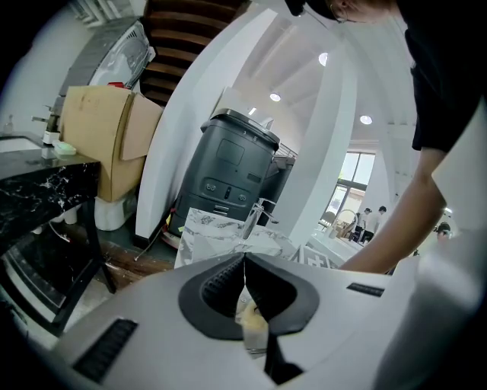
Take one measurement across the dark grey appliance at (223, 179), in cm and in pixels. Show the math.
Physical size ≈ 51.8 cm
Edge pixels: (188, 167), (259, 191)
Apparent size = √((259 - 188)² + (191 - 167)²) = 75 px
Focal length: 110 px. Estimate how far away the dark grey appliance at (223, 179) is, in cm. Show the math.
Depth = focal length × physical size / apparent size = 110 × 51.8 / 75 = 76.0 cm
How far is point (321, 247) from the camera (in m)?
0.64
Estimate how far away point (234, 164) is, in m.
0.71
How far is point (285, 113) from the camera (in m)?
4.20
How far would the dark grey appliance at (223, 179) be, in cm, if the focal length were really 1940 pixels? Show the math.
Depth = focal length × physical size / apparent size = 1940 × 51.8 / 75 = 1339.9 cm
